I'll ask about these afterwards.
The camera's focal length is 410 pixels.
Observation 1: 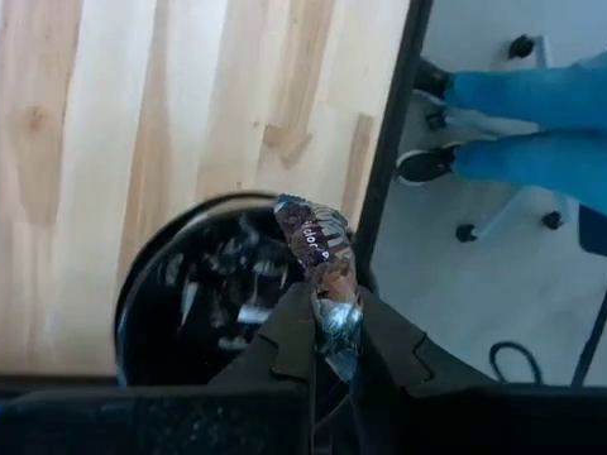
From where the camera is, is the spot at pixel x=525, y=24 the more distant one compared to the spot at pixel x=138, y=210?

Yes.

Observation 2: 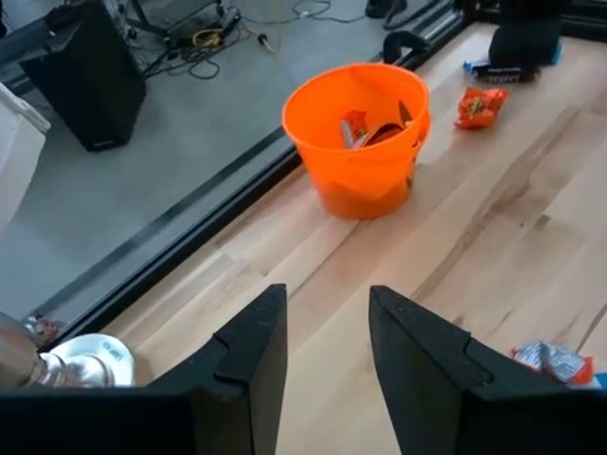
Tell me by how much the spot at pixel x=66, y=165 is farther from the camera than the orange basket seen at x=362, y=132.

1.819 metres.

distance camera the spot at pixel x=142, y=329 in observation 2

0.432 metres.

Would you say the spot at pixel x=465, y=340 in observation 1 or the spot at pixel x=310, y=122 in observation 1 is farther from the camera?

The spot at pixel x=465, y=340 in observation 1.

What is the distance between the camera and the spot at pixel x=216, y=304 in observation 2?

0.431 metres.

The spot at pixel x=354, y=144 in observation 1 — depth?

0.339 metres.

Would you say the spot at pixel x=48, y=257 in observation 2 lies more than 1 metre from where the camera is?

Yes.

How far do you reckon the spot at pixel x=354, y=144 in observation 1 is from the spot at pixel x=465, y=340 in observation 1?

1.426 metres.

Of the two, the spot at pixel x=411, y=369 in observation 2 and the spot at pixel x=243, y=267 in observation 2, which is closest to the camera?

The spot at pixel x=411, y=369 in observation 2.

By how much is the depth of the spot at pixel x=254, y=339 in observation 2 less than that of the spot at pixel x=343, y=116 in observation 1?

0.258 metres.

